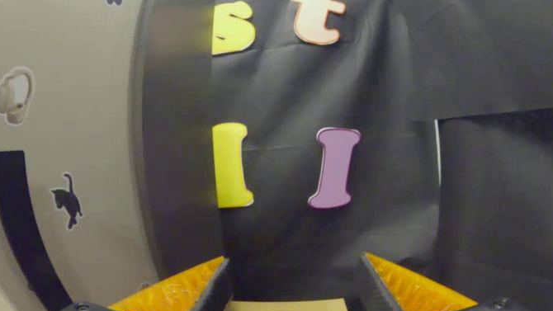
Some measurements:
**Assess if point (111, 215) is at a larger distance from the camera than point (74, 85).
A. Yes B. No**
A.

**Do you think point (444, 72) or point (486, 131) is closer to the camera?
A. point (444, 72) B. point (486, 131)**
B.

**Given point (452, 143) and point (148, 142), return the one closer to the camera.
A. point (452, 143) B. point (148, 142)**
B.

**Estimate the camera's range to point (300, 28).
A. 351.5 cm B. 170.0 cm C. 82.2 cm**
C.

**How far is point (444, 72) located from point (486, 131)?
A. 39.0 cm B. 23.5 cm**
B.

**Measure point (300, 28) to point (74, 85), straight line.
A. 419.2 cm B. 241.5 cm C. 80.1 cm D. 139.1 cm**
C.

